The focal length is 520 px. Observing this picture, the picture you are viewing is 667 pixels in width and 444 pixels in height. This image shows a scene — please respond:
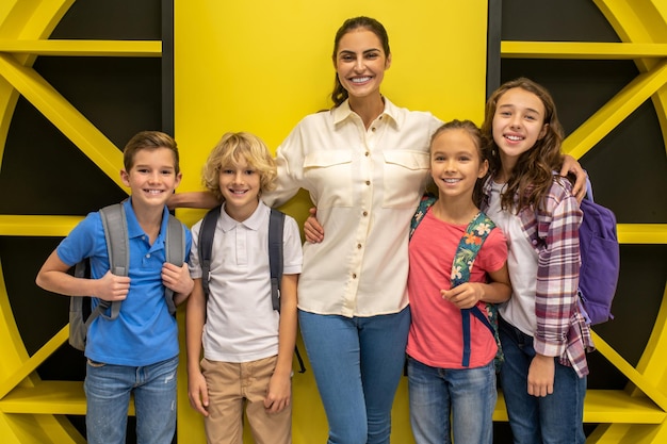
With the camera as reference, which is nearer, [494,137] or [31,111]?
[494,137]

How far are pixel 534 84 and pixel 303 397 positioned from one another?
5.52 feet

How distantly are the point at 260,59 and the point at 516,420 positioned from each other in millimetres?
1867

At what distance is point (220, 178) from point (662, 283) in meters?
2.34

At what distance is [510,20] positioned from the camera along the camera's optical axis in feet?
8.49

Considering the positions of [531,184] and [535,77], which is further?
[535,77]

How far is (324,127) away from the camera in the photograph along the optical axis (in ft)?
6.90

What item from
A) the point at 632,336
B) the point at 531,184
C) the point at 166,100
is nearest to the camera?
the point at 531,184

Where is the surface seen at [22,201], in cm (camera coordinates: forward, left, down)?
(272, 163, -11)

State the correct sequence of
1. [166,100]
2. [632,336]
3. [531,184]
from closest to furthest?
[531,184]
[166,100]
[632,336]

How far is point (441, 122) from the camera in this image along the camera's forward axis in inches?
84.7

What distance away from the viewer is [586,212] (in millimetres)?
1972

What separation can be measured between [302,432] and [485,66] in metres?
1.87

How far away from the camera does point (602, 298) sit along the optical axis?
194 cm

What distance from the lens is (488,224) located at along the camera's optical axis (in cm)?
193

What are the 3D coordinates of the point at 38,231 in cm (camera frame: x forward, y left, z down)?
(238, 135, 4)

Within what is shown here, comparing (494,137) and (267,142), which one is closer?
(494,137)

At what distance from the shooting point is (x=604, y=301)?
1.94 meters

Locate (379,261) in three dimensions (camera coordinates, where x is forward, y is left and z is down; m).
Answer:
(2.00, -0.18, 0.15)

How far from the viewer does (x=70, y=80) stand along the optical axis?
266cm

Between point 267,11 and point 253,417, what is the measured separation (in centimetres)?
176

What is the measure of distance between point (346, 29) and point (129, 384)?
1634 mm

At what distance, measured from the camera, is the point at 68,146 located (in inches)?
107
